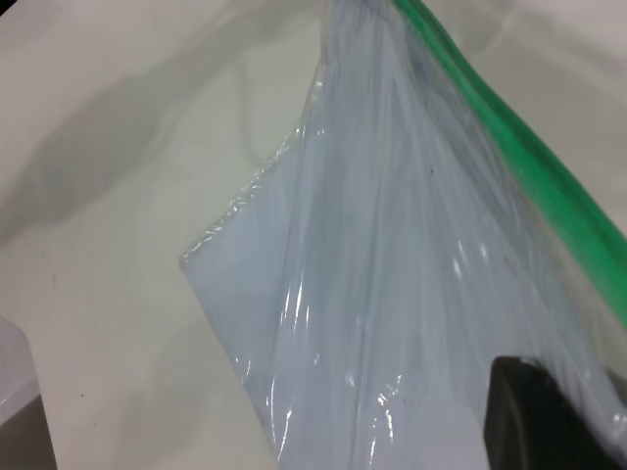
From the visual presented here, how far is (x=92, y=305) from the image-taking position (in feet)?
1.41

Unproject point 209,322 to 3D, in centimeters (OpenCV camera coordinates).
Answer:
(-6.2, 5.2, 37.3)

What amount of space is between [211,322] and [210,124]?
0.513ft

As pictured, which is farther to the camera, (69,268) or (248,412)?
(69,268)

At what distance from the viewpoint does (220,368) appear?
14.09 inches

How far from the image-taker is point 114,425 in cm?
37.8

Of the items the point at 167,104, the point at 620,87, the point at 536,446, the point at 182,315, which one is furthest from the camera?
the point at 167,104

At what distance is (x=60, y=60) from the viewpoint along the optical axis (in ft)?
1.90

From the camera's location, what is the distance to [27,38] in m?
0.62

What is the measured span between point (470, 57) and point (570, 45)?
5.4 cm

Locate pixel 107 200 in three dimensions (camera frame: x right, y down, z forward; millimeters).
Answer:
(-156, -31, 467)

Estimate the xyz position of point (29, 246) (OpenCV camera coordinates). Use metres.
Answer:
(-0.226, 0.005, 0.488)

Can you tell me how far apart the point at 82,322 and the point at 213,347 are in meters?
0.12

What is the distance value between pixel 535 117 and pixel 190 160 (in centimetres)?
24.0

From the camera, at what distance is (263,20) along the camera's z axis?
459 mm

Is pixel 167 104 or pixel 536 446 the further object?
pixel 167 104

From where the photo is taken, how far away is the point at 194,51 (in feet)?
1.60

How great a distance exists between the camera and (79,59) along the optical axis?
0.56 m

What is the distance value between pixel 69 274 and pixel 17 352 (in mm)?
87

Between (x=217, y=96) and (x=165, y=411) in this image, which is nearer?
(x=165, y=411)

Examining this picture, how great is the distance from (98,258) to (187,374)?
0.13 meters

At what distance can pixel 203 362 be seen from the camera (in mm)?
365

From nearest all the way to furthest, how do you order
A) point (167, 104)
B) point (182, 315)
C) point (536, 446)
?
point (536, 446) < point (182, 315) < point (167, 104)
